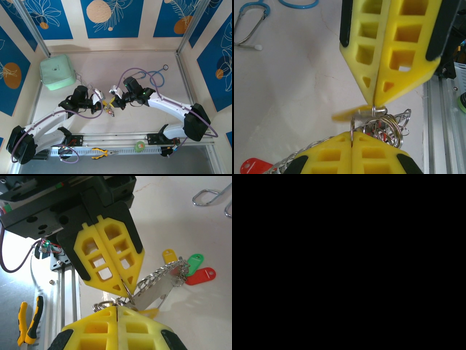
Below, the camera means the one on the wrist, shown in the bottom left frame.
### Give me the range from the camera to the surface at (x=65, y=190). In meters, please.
0.094 meters

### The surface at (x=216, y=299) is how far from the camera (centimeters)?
21.5 centimeters

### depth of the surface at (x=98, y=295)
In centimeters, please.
28.9 centimeters

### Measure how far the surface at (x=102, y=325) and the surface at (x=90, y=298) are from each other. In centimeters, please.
23.0 centimeters

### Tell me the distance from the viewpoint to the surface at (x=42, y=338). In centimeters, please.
29.2 centimeters

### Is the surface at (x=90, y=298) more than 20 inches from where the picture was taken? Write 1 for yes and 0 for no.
0

